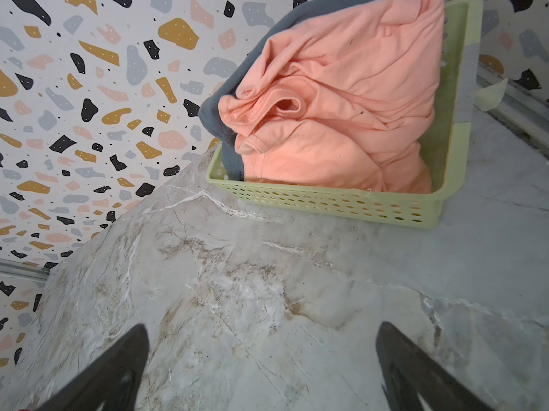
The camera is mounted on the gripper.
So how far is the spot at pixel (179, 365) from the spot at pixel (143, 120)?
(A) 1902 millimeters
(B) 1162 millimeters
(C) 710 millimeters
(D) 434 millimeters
D
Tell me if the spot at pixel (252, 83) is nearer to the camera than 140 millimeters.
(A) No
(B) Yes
A
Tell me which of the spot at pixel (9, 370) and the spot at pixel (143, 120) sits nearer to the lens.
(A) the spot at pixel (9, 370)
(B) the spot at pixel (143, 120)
B
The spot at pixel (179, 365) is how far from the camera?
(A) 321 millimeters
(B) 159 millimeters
A
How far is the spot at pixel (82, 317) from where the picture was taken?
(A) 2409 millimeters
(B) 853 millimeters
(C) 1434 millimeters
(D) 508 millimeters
D
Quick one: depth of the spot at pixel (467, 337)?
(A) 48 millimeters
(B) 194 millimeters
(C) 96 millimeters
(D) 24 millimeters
B
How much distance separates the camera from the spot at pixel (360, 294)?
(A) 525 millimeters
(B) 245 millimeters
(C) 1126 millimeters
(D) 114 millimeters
B
